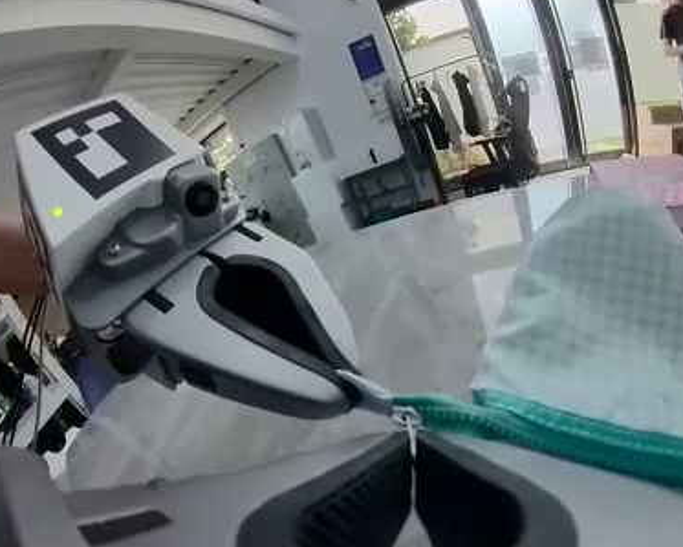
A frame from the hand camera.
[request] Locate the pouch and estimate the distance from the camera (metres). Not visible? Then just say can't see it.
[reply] (616, 317), 0.10 m
